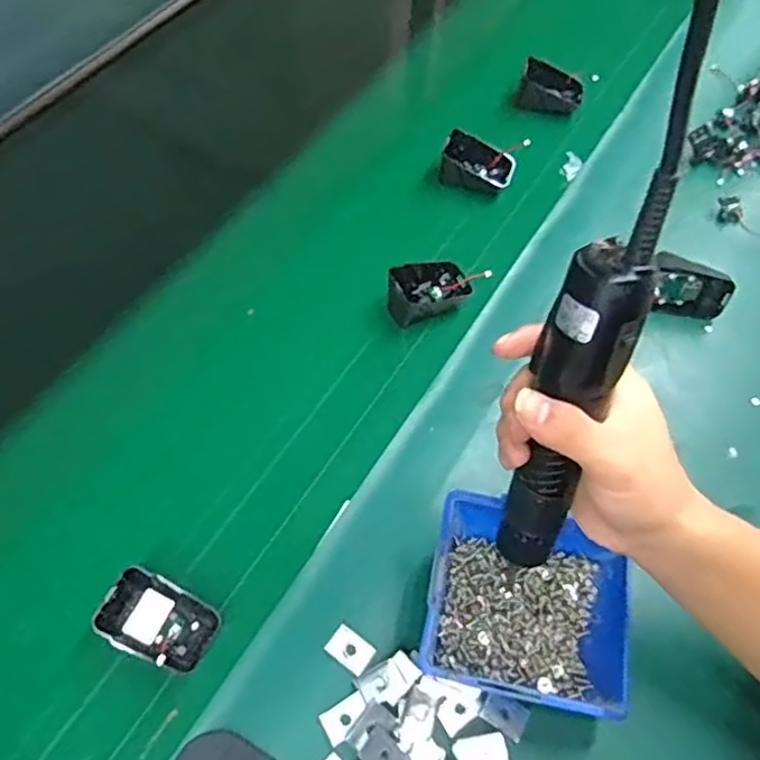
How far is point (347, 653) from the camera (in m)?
0.429
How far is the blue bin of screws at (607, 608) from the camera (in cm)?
42.5
